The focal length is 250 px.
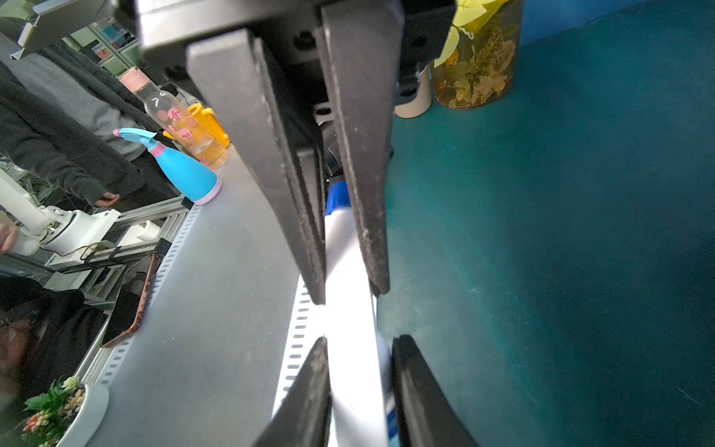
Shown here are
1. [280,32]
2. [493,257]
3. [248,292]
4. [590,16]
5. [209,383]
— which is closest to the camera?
[280,32]

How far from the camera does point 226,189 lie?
652mm

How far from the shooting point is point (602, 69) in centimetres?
40.5

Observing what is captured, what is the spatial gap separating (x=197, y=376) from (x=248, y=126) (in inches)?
17.39

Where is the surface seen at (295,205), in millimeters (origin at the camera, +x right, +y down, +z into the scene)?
(-20, -2, 80)

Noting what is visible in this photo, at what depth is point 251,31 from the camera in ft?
0.222

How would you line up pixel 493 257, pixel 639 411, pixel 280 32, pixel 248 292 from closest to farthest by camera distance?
1. pixel 280 32
2. pixel 639 411
3. pixel 493 257
4. pixel 248 292

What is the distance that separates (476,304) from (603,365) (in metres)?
0.108

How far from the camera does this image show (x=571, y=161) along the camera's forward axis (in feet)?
1.110

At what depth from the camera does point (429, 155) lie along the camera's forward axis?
0.444 meters

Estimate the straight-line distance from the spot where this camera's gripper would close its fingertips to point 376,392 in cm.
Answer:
2.2

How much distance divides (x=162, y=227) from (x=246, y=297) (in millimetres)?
420

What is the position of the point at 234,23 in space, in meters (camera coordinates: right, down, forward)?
(-0.032, -0.045, 0.064)

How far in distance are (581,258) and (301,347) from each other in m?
0.349

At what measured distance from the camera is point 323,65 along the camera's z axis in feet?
0.213

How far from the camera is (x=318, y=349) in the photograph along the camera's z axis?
0.287 feet

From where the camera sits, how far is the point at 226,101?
0.070 meters

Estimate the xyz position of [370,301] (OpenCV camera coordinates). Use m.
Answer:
(0.004, 0.027, 0.082)

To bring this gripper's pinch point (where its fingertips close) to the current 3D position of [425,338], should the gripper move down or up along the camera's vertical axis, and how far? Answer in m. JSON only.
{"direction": "down", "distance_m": 0.084}

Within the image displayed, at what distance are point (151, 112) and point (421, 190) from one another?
61.9cm

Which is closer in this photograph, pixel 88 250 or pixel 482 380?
pixel 482 380

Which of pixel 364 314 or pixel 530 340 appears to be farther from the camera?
pixel 530 340

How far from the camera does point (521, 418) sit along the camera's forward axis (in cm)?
22.3

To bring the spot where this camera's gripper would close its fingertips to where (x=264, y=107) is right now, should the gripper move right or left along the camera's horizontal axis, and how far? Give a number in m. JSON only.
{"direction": "left", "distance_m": 0.027}

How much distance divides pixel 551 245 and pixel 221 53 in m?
0.353

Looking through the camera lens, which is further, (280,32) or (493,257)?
(493,257)

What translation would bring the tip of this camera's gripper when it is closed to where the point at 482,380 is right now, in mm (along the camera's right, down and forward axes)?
(123, 105, 153)
